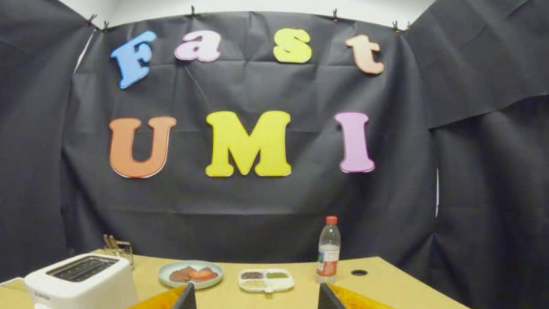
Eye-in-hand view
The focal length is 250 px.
From the camera's point of view, which is nearer: the surface at (319, 124) or the surface at (362, 284)?
(A) the surface at (319, 124)
(B) the surface at (362, 284)
B
From the camera's point of view, which is nearer: the surface at (321, 269) or the surface at (204, 293)?
(A) the surface at (204, 293)
(B) the surface at (321, 269)
A
From the camera's point of view, which is nearer: the surface at (136, 260) or the surface at (434, 244)?
(A) the surface at (136, 260)
(B) the surface at (434, 244)
A
If I'm looking through this camera, how far away is the surface at (113, 173)?
(A) 279.8 cm
(B) 193.4 cm
(C) 133.6 cm
(D) 92.4 cm
D
How far apart, point to point, are the surface at (136, 260) and the surface at (204, 293)?
(A) 39.7 cm
(B) 119.7 cm
(C) 69.0 cm
(D) 22.9 cm
A
